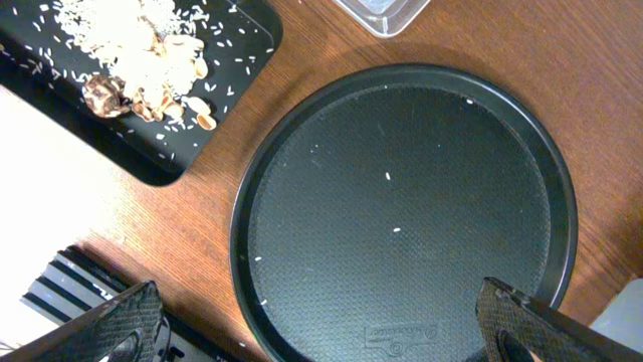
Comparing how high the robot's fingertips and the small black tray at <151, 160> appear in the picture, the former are lower.
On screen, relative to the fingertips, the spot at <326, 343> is lower.
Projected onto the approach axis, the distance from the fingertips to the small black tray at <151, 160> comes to 22.2 cm.
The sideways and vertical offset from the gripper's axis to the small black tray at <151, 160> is 16.7 cm to the left and 4.8 cm down.
